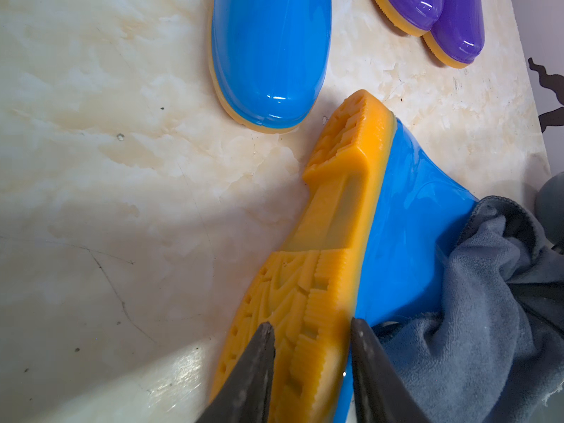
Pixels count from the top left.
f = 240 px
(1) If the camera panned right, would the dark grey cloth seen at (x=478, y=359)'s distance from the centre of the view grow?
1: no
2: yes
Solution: 1: no
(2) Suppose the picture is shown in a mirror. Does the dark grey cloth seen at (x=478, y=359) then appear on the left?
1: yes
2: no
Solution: 1: yes
